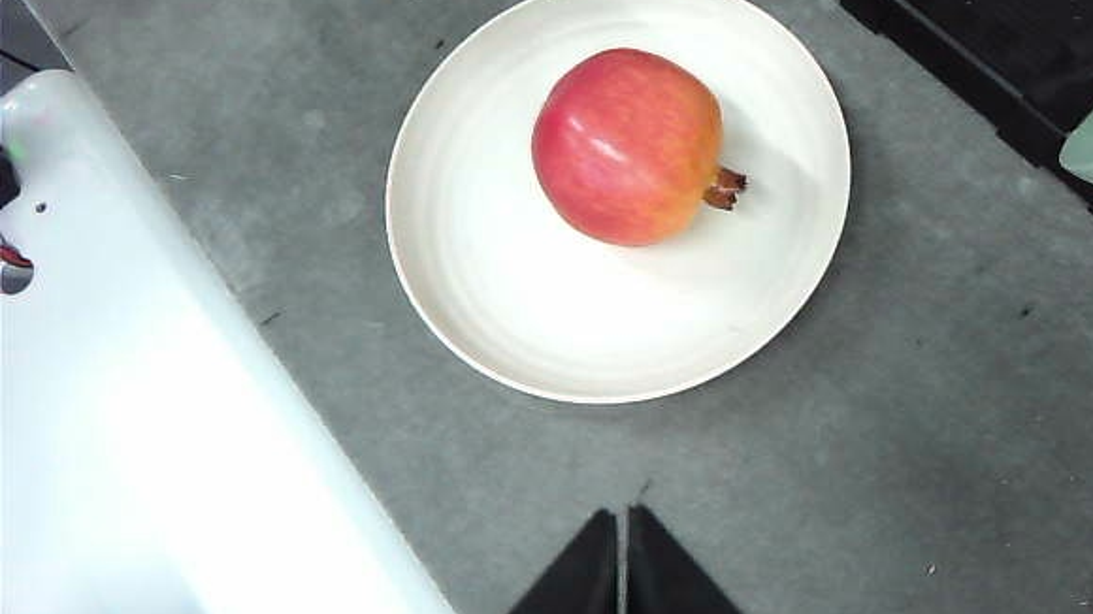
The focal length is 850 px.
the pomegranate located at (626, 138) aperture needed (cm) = 7.4
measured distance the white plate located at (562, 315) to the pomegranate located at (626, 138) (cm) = 9.3
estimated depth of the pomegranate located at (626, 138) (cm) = 31.1
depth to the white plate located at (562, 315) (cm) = 37.4
